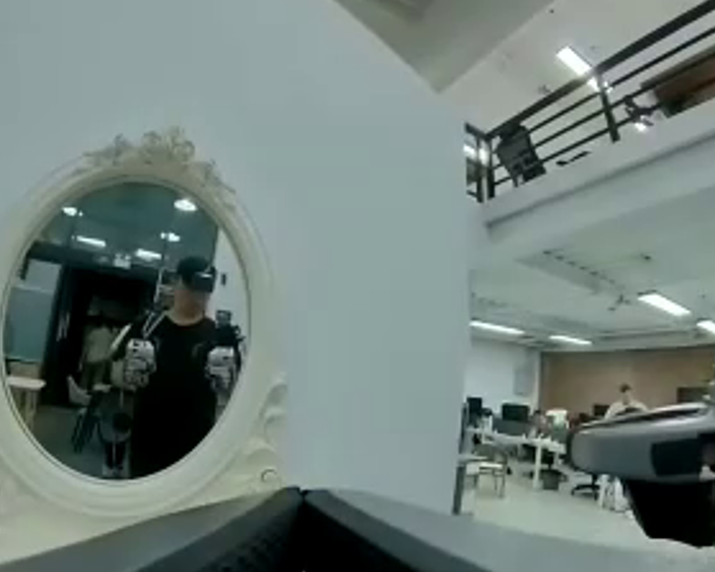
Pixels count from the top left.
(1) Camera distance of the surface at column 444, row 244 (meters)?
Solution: 1.075m
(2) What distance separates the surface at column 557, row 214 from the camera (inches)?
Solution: 114.2in
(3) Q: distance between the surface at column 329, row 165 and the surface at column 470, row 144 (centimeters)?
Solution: 350.3cm
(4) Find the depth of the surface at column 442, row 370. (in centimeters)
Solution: 99.2cm
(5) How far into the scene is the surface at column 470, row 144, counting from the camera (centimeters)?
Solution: 394.7cm
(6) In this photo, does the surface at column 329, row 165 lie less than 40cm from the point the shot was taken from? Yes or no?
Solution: no
